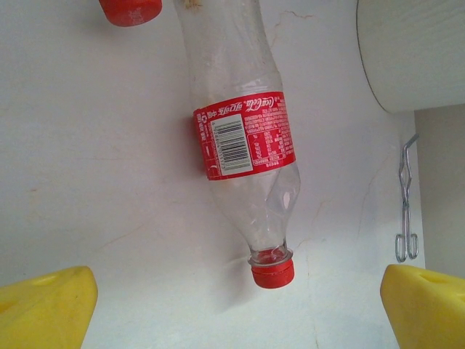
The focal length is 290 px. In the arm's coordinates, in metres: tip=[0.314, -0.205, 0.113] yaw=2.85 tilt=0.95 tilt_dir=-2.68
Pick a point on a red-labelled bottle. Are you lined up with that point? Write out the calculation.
Red-labelled bottle: at (247, 134)
Where the gripper would land if lowered straight down: (117, 254)
Error right in the image ≈ 0.053 m
Error up in the image ≈ 0.068 m
Image right, in the arm's axes = (cos(yaw), sin(yaw)) = (cos(2.85), sin(2.85)) = (-0.958, 0.287)
Image up, in the arm's axes = (-sin(yaw), cos(yaw)) = (-0.287, -0.958)
Move = error right * image right + error up * image up = 0.053 * (-0.958, 0.287) + 0.068 * (-0.287, -0.958) = (-0.070, -0.050) m
New position = tip + move = (0.314, -0.205) + (-0.070, -0.050) = (0.244, -0.255) m
Distance to move = sqrt((-0.070)^2 + (-0.050)^2) = 0.086 m
Lined up (within 0.02 m)? 0.086 >= 0.02, so no
